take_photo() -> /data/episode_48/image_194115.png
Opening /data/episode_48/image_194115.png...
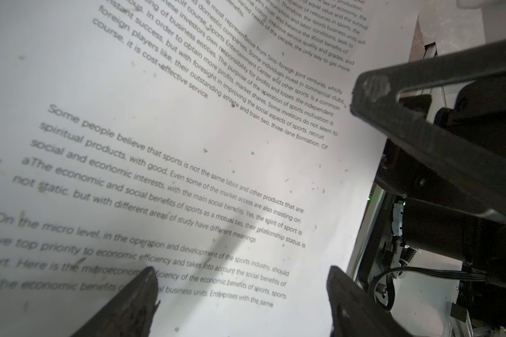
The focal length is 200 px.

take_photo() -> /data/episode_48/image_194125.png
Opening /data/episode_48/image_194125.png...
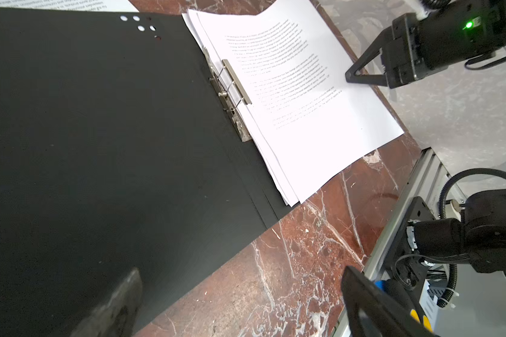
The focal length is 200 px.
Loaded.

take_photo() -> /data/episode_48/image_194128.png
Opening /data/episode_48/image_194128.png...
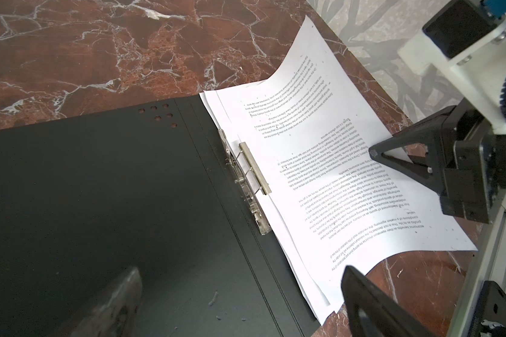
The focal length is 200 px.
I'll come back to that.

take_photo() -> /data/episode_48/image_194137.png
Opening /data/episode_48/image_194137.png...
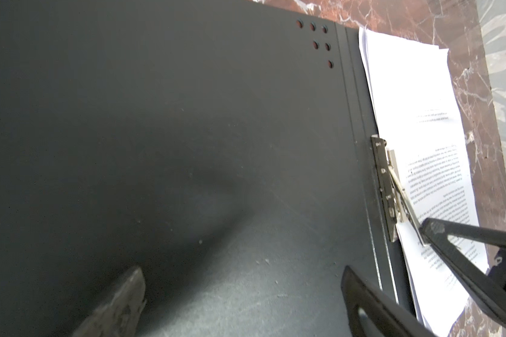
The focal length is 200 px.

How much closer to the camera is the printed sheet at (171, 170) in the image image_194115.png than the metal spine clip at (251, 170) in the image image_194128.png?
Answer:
14.7 cm.
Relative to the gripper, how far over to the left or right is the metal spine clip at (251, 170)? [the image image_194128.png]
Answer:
Right by 1.6 cm.
